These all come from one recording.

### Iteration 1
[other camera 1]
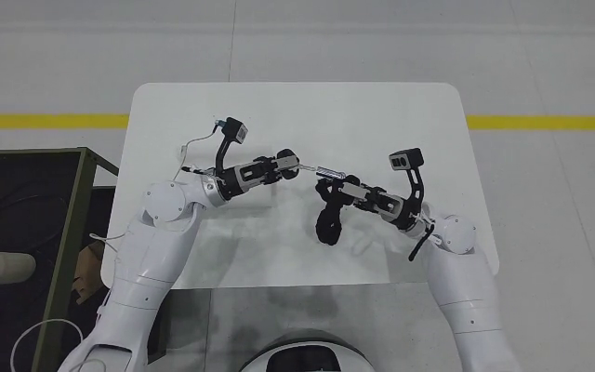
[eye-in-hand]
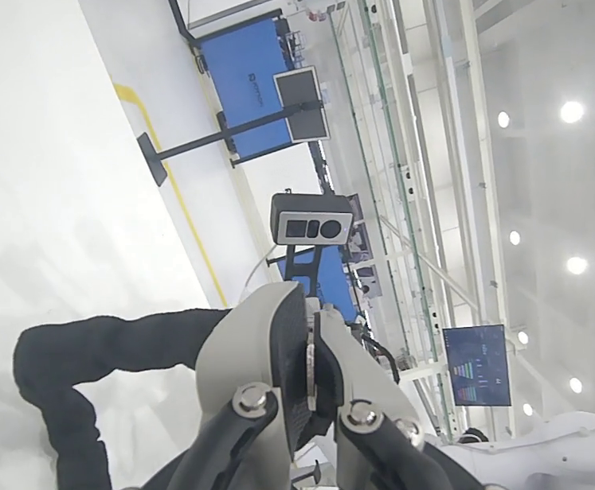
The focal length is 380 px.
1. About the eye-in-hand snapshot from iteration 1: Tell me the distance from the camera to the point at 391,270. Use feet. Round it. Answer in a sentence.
The point at 391,270 sits 20 feet from the camera.
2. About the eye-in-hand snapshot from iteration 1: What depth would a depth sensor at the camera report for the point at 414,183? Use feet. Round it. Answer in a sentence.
The distance between the lens and the point at 414,183 is 19 feet.

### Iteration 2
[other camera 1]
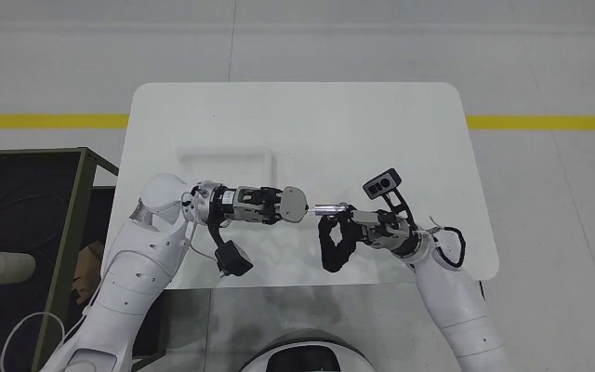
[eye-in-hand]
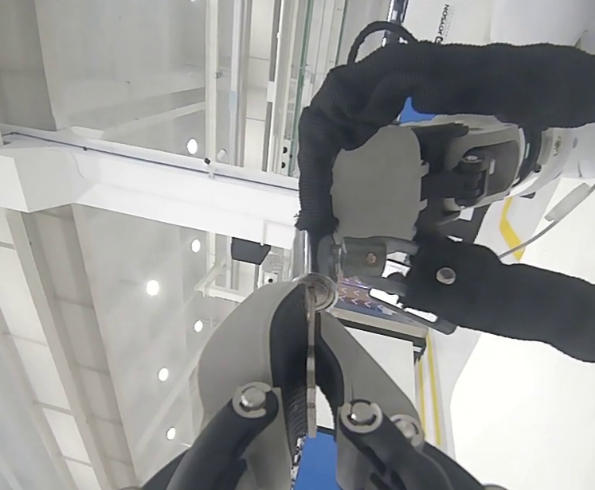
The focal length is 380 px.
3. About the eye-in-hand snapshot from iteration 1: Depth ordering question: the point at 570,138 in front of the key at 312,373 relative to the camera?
nope
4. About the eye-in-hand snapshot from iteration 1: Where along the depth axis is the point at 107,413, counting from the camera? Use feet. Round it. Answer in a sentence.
As far as I can tell, the point at 107,413 is 1 foot from the camera.
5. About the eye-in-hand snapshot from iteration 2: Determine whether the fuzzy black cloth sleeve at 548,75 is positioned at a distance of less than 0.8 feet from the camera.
yep
